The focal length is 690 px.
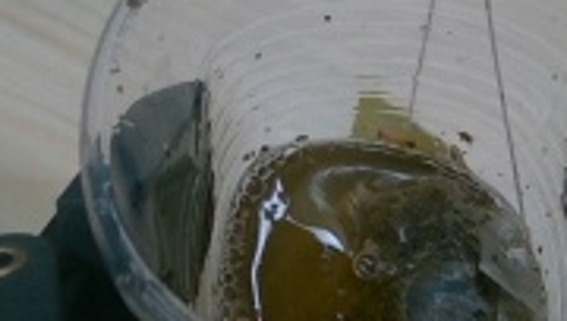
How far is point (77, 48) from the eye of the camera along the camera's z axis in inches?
7.99

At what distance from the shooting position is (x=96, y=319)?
2.94 inches

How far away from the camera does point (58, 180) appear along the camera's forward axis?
0.593ft

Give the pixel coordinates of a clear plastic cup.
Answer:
(417, 165)

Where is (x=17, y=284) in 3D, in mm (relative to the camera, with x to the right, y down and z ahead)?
(-24, 11, 67)

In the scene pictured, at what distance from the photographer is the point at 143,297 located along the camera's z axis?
0.224ft

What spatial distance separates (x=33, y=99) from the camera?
0.194 metres

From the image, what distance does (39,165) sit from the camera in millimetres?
183

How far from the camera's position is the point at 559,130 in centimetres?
11.1

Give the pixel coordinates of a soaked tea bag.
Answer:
(436, 297)

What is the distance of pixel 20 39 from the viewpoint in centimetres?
20.4

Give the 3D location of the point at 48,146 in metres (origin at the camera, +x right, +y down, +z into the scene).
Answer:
(-0.062, -0.004, 0.186)
